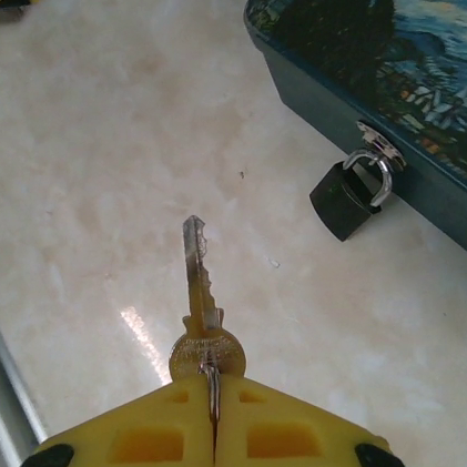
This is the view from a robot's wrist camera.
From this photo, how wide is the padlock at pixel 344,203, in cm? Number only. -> 3.0
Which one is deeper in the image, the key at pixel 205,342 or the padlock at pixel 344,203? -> padlock
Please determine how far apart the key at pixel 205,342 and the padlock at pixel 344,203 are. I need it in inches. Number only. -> 5.5
